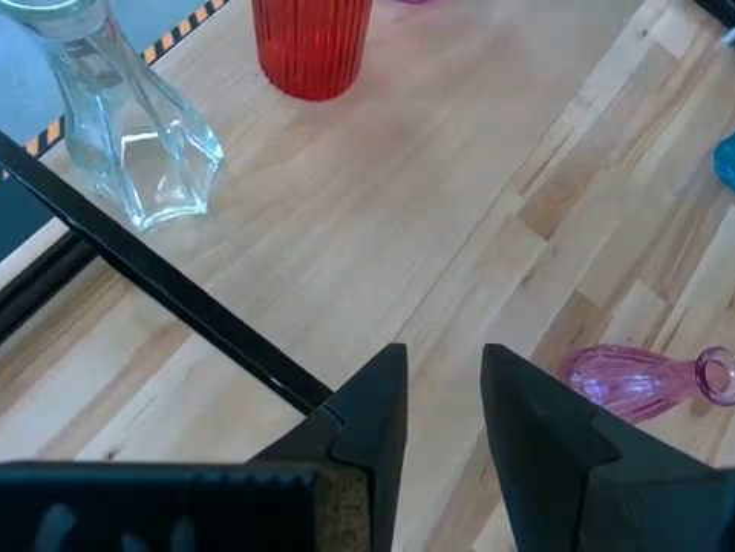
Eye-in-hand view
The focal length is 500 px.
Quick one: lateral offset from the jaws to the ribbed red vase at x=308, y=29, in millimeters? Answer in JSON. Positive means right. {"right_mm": -58}
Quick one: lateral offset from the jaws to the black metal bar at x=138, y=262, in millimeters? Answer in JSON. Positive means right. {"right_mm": -126}
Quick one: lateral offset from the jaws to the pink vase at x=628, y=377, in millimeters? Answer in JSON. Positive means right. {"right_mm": 150}
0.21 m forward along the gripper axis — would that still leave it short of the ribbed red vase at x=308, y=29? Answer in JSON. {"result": false}
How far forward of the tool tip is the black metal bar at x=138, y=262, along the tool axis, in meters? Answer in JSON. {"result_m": 0.107}
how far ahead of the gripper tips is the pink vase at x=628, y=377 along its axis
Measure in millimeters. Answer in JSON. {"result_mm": 215}
